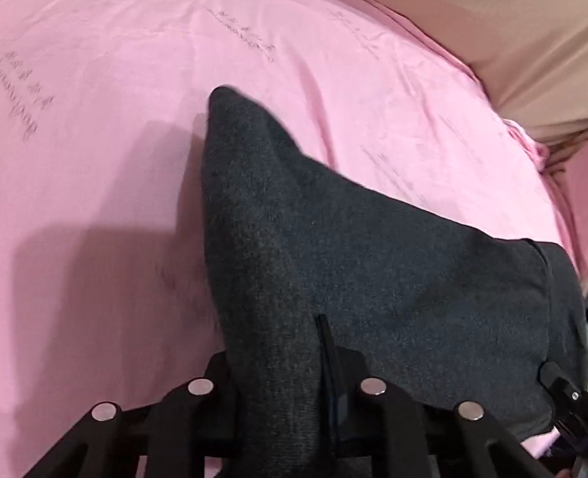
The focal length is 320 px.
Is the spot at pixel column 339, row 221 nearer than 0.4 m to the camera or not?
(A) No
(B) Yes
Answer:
B
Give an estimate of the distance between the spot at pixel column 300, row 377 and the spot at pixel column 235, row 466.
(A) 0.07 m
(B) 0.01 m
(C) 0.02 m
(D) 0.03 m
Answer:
D
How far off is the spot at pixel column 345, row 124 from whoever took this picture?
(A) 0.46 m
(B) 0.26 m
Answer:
B
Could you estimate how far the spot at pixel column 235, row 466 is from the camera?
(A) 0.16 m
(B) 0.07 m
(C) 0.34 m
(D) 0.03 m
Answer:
B
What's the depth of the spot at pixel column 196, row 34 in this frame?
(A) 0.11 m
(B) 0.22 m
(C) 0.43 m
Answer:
B
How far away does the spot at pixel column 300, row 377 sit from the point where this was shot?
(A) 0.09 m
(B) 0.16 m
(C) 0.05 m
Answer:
A
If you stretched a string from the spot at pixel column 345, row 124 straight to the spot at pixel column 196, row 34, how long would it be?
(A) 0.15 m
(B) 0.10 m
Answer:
A
